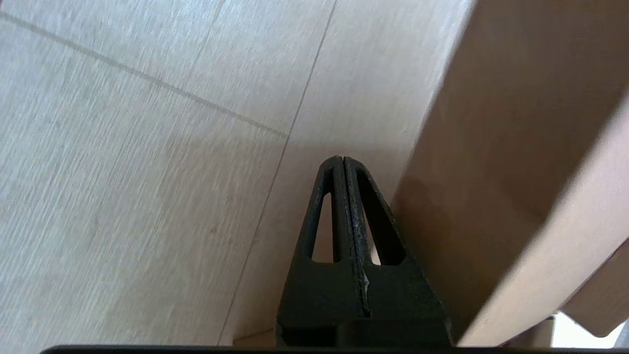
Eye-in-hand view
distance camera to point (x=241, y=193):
12 inches
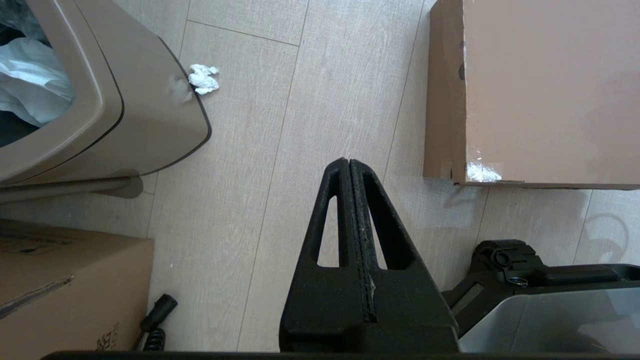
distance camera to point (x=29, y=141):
12 inches
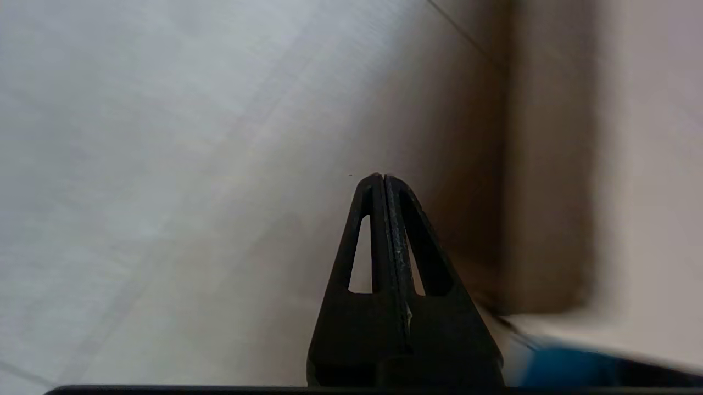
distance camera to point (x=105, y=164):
9 inches
